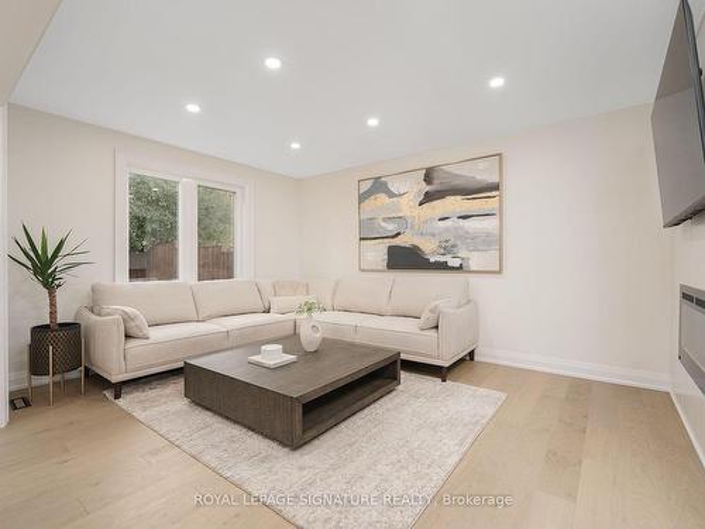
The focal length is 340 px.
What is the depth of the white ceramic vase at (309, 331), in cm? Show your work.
Endpoints: (307, 314), (314, 351)
Physical size ≈ 30.9 cm
Apparent size = √((314 − 307)² + (351 − 314)²) = 38 px
Distance = focal length × physical size / apparent size = 340 × 30.9 / 38 = 276.5 cm
